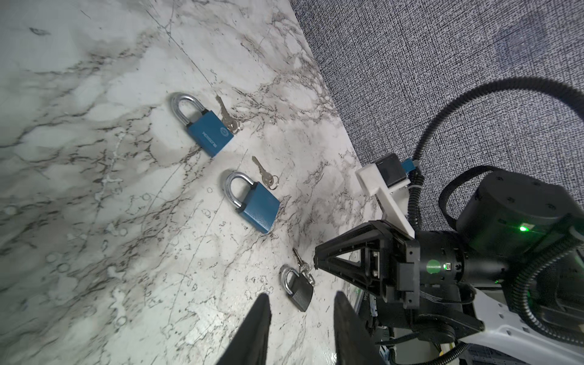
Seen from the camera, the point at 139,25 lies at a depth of one hundred ninety-eight millimetres.
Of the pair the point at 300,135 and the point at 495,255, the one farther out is the point at 300,135.
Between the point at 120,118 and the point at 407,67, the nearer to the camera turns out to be the point at 120,118.
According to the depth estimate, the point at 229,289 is one hundred ninety-seven millimetres from the camera.
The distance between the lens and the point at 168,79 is two hundred five millimetres.
